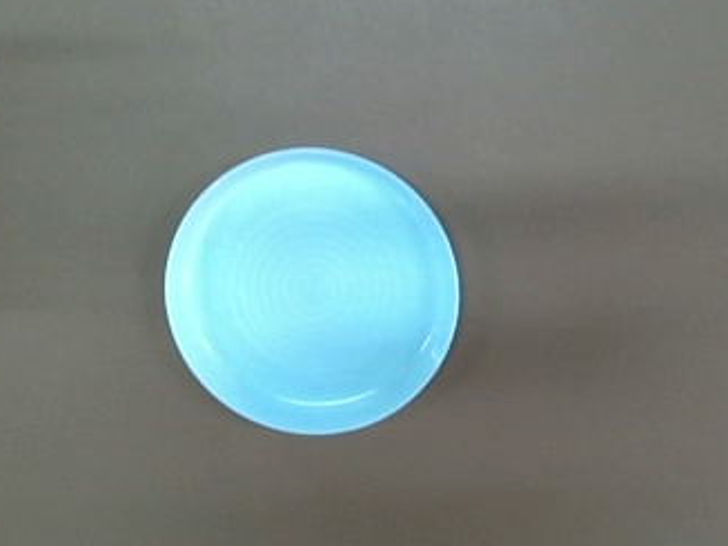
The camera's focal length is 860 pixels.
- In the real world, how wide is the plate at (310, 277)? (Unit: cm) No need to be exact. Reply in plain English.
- The width of the plate at (310, 277) is 19 cm.
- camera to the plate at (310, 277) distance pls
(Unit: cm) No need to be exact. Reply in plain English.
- Looking through the camera, the plate at (310, 277) is about 56 cm away.
